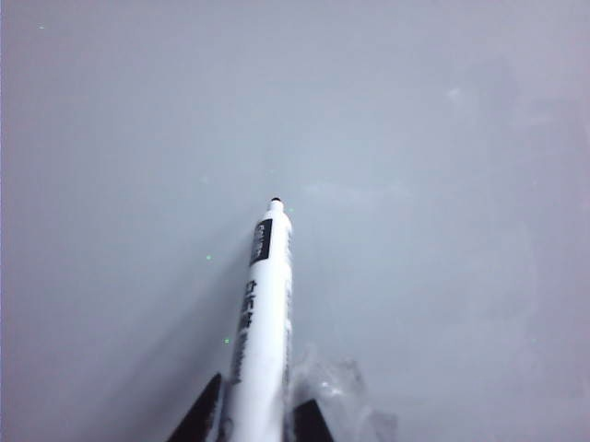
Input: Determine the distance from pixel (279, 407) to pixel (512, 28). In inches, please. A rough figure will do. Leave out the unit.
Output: 8
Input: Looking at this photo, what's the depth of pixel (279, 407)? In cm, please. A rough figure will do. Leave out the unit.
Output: 8
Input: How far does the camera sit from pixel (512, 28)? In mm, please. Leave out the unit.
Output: 202
